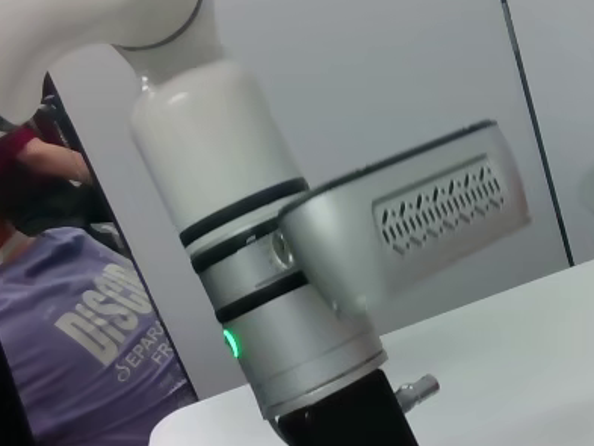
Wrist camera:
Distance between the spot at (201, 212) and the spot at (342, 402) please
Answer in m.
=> 0.098 m.
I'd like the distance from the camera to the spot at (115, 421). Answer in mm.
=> 1254 mm.
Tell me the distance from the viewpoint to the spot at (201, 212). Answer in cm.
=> 38.7 cm.
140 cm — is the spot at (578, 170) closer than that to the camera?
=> Yes.
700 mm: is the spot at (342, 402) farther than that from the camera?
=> No.
